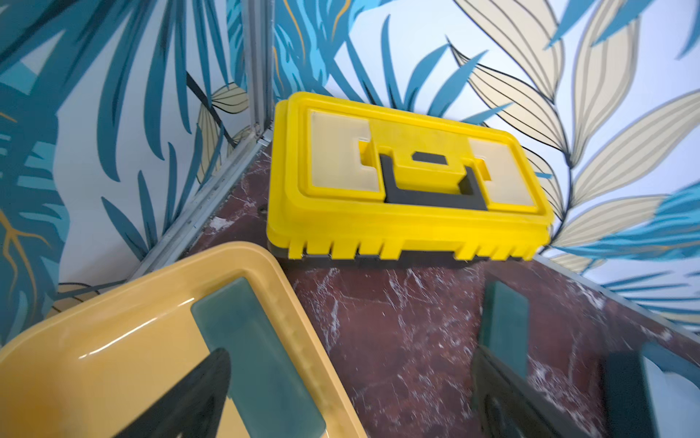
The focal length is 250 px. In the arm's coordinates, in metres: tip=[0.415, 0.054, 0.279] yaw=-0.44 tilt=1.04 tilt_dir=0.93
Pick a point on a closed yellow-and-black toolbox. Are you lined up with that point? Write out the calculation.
Closed yellow-and-black toolbox: pixel (409, 177)
Where the gripper would land, going straight down: (285, 368)
Gap right in the image ≈ 0.101 m
Gap up in the image ≈ 0.175 m
Image right, in the arm's axes = (cos(yaw), sin(yaw)) = (cos(-0.44), sin(-0.44)) = (0.905, -0.426)
Image up, in the arm's axes = (-sin(yaw), cos(yaw)) = (0.426, 0.905)
Move = gap right × image right + gap up × image up = 0.101 × (0.905, -0.426) + 0.175 × (0.426, 0.905) = (0.166, 0.115) m
New position = tip + move = (0.415, 0.054) + (0.166, 0.115) = (0.581, 0.169) m
Distance to move = √(0.166² + 0.115²) = 0.202 m
Lined up (within 0.02 m)? 0.202 ≥ 0.02, so no
